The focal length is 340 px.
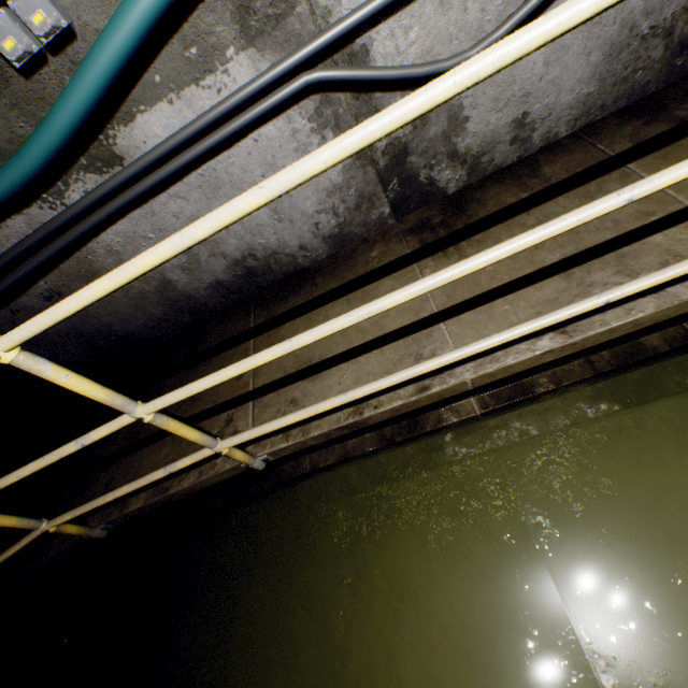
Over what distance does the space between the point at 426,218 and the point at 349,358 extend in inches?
45.5

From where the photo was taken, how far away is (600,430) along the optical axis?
2.14 m

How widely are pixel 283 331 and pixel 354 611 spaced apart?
1866 mm

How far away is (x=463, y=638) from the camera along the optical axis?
1.90 meters

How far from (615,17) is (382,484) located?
2999mm

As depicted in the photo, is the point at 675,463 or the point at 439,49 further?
the point at 675,463

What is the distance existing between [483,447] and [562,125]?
212cm

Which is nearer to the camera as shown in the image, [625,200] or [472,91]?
[625,200]

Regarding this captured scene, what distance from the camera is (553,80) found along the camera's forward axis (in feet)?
6.46

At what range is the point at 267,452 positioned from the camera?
1.92 meters

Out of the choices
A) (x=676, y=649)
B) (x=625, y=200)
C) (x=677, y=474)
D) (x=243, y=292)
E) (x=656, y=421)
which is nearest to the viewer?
(x=625, y=200)

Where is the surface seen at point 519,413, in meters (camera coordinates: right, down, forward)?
(1.16, 0.46, 2.27)

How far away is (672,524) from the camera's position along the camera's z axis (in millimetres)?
1792

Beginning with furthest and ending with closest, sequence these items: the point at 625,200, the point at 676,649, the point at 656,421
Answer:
the point at 656,421
the point at 676,649
the point at 625,200

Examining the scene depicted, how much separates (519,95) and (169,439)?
3051 mm

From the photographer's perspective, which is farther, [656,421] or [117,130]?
[656,421]

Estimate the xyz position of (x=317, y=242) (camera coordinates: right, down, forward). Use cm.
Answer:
(-19, -75, 255)

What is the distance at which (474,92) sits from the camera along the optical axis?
6.42ft

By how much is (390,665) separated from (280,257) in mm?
2684

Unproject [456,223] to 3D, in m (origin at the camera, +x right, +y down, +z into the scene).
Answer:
(0.73, -0.79, 2.24)

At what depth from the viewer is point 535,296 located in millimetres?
1718

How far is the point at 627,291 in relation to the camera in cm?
127

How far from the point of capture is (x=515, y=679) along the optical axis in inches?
68.4
